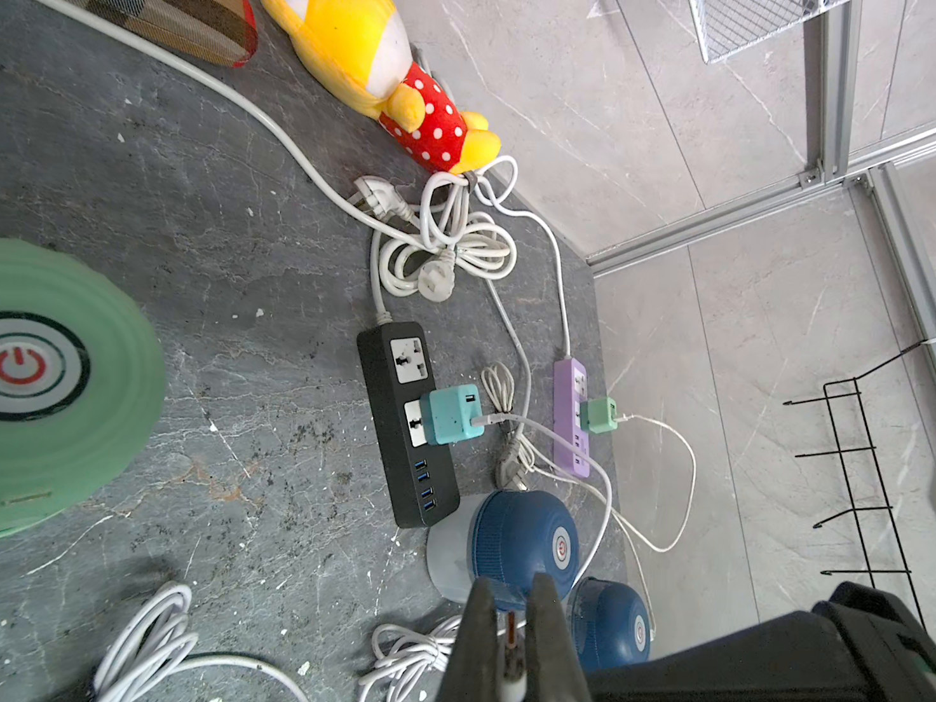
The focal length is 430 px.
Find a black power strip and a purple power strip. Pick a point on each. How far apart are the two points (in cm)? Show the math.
Black power strip: at (419, 470), depth ≈ 34.5 cm
Purple power strip: at (567, 369), depth ≈ 62.6 cm
Gap across the image ≈ 17.2 cm
Depth gap = 62.6 - 34.5 = 28.1 cm
Straight-line distance = √(gap across the image² + depth gap²) = √(17.2² + 28.1²) = 32.9 cm
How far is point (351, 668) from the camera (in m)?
0.30
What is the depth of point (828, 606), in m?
0.10
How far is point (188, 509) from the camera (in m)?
0.24
